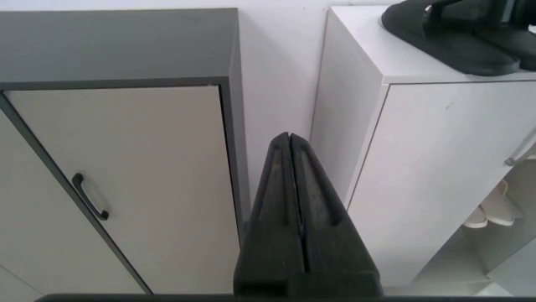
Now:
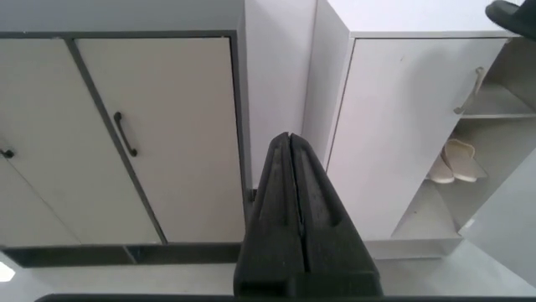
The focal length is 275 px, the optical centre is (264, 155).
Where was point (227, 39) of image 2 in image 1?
[216, 88]
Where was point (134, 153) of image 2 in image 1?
[104, 217]
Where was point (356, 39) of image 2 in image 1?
[391, 85]
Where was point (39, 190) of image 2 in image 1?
out of view
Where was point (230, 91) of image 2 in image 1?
[220, 148]
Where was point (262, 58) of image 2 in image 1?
[261, 84]
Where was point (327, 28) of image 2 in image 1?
[342, 57]
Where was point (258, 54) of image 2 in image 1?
[256, 81]
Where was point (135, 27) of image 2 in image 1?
[85, 73]
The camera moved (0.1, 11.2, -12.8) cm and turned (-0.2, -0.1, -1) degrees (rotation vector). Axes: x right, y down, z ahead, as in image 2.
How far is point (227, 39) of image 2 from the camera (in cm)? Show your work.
In image 1: (216, 88)
Lens distortion: small
Corrected for the turn = (216, 88) rotated by (0.2, 0.1, 1) degrees = (218, 86)
Shift in y = 86 - 39 = 47 px
Pixels from centre = 86 - 155 = -69 px
Depth = (focal length · move down - pixels from centre · move ahead) / shift = (275 · 11.2 - (-69) · (-12.8)) / 47 = (3080 - 883.2) / 47 = 2196.8 / 47 = 46.7 cm
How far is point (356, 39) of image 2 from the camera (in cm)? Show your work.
In image 1: (391, 85)
Lens distortion: small
Corrected for the turn = (391, 85) rotated by (0.2, 0.1, 1) degrees = (393, 86)
Shift in y = 86 - 39 = 47 px
Pixels from centre = 86 - 155 = -69 px
Depth = (focal length · move down - pixels from centre · move ahead) / shift = (275 · 11.2 - (-69) · (-12.8)) / 47 = (3080 - 883.2) / 47 = 2196.8 / 47 = 46.7 cm
